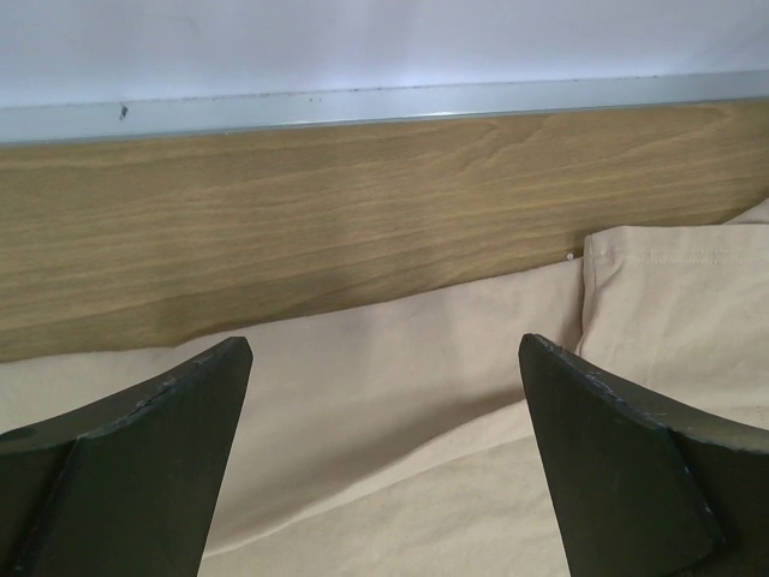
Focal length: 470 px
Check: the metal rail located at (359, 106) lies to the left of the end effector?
Yes.
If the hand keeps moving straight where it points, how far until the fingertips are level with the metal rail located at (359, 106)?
About 203 mm.
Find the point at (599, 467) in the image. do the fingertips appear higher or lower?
Higher.
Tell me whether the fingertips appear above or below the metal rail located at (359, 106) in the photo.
Below.
